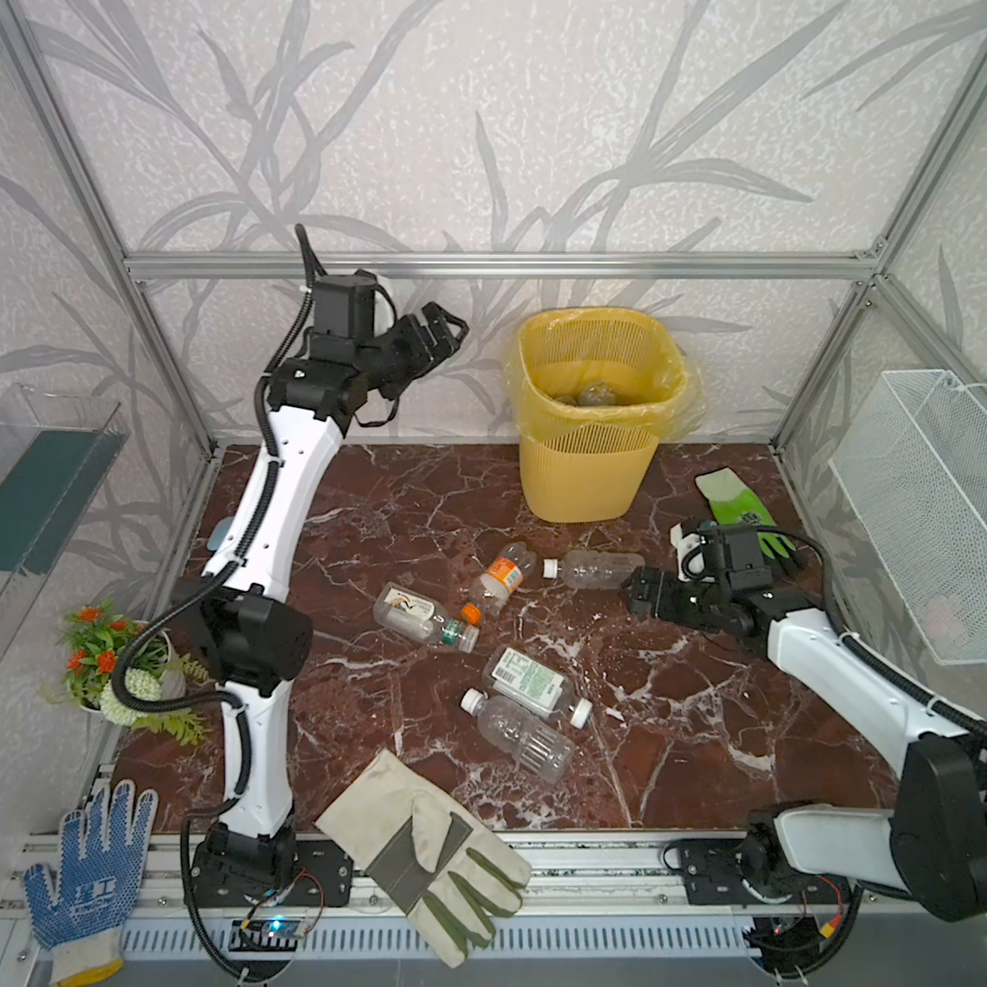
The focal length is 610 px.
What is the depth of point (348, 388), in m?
0.596
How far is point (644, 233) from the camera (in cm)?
95.7
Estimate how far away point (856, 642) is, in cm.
54.3
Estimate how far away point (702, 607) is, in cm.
75.7
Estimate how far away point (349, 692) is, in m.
0.905
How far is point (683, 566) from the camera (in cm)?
79.7
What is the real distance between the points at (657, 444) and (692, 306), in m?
0.272
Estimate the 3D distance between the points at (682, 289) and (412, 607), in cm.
70.0
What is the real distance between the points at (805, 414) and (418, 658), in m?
0.888
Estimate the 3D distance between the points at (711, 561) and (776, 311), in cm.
58.7
